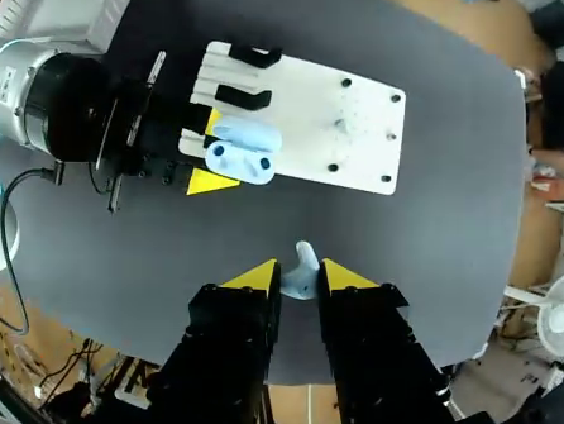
What distance separates the spot at x=431, y=118 from the camera? A rough figure will do. Say it as you would aloud. -> Three hundred fifty-eight millimetres.
What depth would a depth sensor at the camera report for the spot at x=353, y=4? A rough figure will do. Say it as you would aloud. -> Three hundred twenty-four millimetres.
Camera distance of the spot at x=243, y=157? A rough figure will do. Say it as you would aloud. -> One hundred seventy-eight millimetres.
